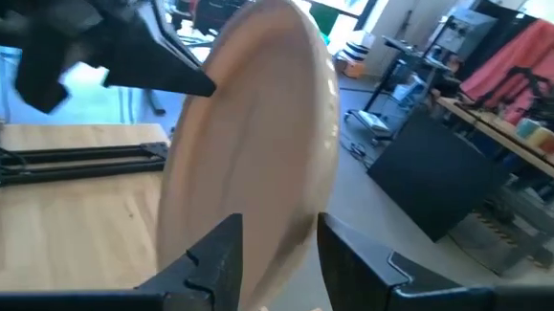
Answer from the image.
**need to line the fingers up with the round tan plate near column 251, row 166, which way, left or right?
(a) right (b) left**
b

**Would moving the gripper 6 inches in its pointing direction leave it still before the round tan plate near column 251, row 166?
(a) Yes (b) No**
b

